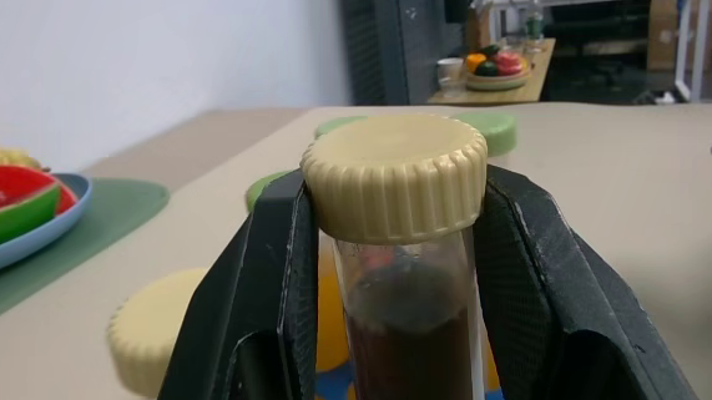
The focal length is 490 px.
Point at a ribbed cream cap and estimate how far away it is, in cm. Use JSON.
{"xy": [395, 180], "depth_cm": 7.4}
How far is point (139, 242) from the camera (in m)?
0.419
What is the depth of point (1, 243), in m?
0.380
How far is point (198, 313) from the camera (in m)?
0.062
